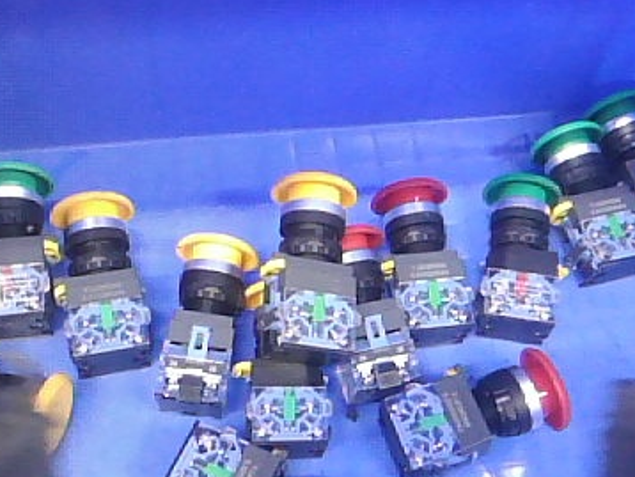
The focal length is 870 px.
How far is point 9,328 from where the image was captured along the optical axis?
0.381 metres

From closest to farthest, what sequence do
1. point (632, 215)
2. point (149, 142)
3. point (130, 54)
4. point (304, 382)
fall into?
1. point (304, 382)
2. point (130, 54)
3. point (632, 215)
4. point (149, 142)

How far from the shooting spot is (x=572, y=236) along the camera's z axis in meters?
0.427

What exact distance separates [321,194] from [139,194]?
113mm

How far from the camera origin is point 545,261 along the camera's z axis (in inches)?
15.98

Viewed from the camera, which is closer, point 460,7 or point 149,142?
point 460,7

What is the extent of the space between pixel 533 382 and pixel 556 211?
0.309 ft

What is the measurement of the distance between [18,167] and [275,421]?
0.542 feet

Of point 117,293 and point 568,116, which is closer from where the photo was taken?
point 117,293

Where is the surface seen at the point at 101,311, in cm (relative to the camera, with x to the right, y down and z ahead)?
(-9.3, 3.2, 37.7)

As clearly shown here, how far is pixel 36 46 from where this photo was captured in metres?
0.382

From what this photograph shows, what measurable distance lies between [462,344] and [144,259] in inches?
6.21

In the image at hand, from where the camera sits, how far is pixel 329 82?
1.423ft

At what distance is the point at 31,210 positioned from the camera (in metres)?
0.396

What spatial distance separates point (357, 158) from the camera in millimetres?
459

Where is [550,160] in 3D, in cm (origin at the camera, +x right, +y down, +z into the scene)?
(11.8, -3.9, 44.1)

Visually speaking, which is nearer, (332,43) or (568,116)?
(332,43)

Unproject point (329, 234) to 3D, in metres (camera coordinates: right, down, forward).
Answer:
(0.005, -0.002, 0.372)

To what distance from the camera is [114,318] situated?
377 millimetres

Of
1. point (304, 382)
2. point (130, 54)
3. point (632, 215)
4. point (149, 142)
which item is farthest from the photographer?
point (149, 142)

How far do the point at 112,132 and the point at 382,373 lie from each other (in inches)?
7.32

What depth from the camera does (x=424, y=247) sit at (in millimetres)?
409

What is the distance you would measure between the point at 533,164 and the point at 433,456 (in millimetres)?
180
